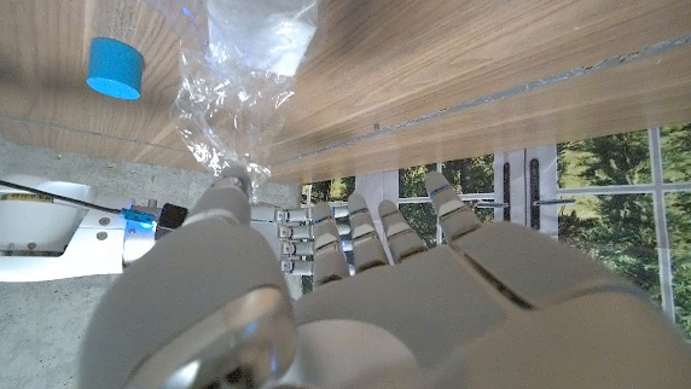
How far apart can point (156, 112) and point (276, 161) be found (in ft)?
0.979

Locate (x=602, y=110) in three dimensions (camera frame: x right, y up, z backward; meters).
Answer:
(0.334, 0.100, -0.369)

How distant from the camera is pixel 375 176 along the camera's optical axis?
0.784 metres

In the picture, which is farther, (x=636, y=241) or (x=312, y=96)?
(x=636, y=241)

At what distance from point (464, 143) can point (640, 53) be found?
25.8 centimetres

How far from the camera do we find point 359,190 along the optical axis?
32.29 inches

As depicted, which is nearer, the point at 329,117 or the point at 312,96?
the point at 312,96

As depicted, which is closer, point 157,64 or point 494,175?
point 157,64

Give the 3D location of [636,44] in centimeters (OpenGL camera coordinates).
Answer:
(24.5, 11.7, -24.2)

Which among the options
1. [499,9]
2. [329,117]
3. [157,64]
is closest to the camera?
[499,9]

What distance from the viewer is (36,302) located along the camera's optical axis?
557mm

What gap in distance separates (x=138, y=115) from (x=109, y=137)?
0.164 m

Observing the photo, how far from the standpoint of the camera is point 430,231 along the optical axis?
0.651m

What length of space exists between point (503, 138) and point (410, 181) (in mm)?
257

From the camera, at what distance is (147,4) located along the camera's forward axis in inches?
7.61

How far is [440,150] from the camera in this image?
1.817ft

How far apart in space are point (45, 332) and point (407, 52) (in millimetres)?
890

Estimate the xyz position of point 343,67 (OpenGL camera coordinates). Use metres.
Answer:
(-0.003, 0.118, -0.272)

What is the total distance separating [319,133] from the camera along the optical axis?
1.514 ft

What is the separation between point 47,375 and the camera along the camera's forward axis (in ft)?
1.859

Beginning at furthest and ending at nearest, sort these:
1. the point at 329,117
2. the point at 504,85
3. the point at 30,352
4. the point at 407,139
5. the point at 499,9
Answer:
the point at 30,352 > the point at 407,139 > the point at 329,117 > the point at 504,85 > the point at 499,9

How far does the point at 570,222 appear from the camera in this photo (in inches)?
18.71

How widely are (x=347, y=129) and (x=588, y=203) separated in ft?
1.359
